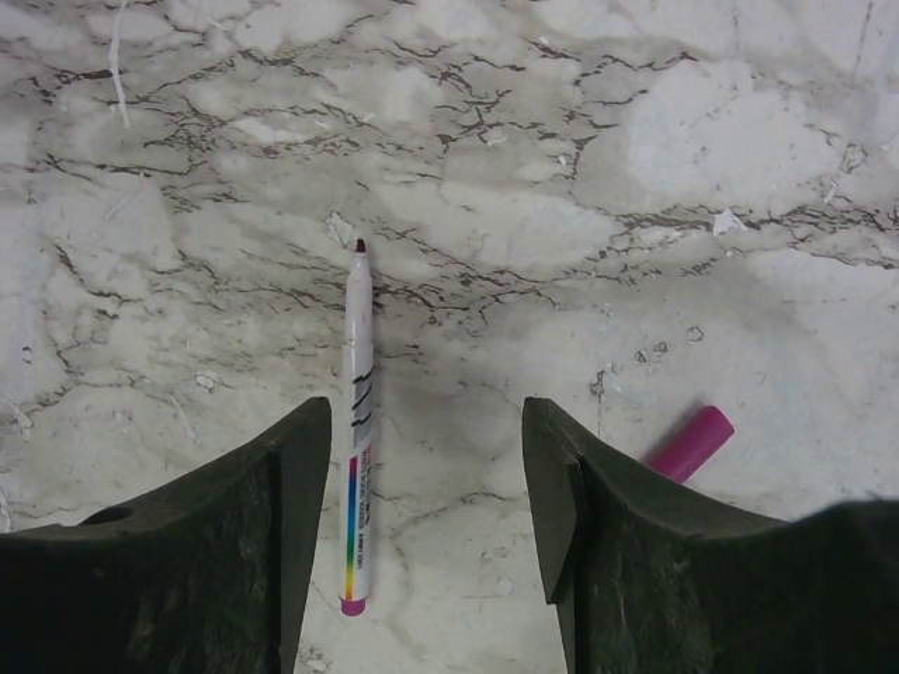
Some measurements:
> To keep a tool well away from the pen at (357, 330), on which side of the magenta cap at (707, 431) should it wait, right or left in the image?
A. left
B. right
B
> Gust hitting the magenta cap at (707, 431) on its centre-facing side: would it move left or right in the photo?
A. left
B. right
B
